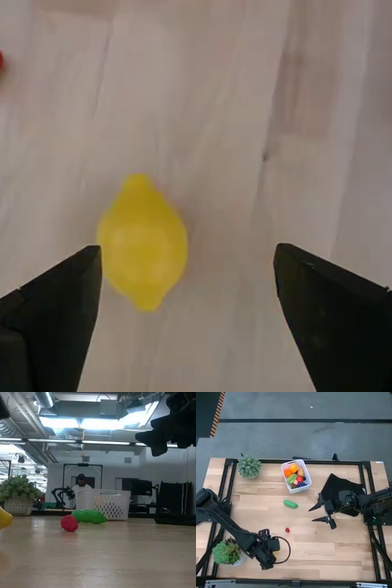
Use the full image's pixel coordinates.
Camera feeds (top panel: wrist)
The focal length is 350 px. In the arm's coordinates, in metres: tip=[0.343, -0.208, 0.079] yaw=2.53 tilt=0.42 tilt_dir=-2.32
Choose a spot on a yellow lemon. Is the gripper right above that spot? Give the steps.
Yellow lemon: pixel (143, 244)
Going straight down, the gripper lands at: (166, 251)
Offset right in the picture ≈ -0.010 m
Offset up in the picture ≈ 0.003 m
Picture right, in the arm's axes = (cos(yaw), sin(yaw)) = (cos(2.53), sin(2.53)) = (-0.819, 0.574)
Picture up, in the arm's axes = (-sin(yaw), cos(yaw)) = (-0.574, -0.819)
Move = offset right × picture right + offset up × picture up = -0.010 × (-0.819, 0.574) + 0.003 × (-0.574, -0.819) = (0.006, -0.008) m
New position = tip + move = (0.343, -0.208) + (0.006, -0.008) = (0.349, -0.216) m
Distance to move = √(0.006² + (-0.008)²) = 0.010 m
Lined up (within 0.02 m)? 0.010 < 0.02, so yes
